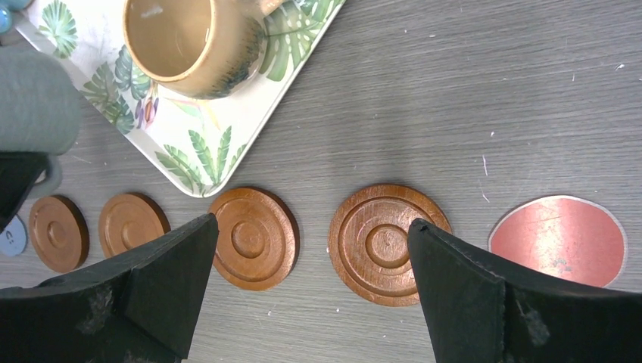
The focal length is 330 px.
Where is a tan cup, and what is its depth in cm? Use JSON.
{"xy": [194, 39], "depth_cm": 29.7}
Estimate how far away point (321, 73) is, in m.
0.295
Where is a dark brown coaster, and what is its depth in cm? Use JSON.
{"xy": [375, 215], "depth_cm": 28.6}
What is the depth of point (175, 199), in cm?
37.6
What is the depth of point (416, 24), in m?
0.262
